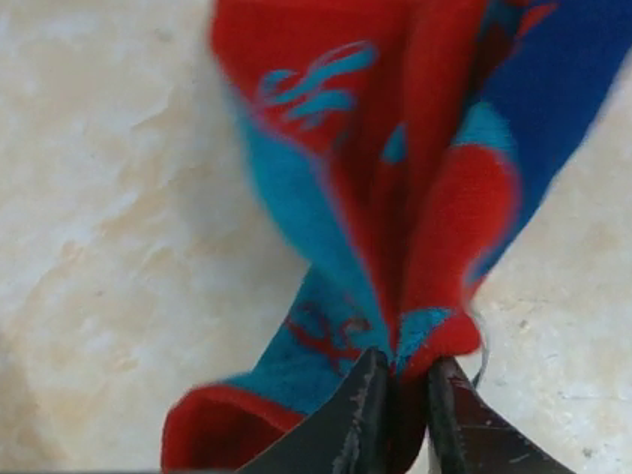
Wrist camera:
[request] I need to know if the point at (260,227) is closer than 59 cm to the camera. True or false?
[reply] true
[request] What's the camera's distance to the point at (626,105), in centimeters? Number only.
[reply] 30.3
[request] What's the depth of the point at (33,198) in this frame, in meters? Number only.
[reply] 0.285
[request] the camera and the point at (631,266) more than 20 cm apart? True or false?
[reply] true
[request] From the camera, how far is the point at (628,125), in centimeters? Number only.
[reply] 30.2
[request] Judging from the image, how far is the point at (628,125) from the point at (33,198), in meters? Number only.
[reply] 0.270
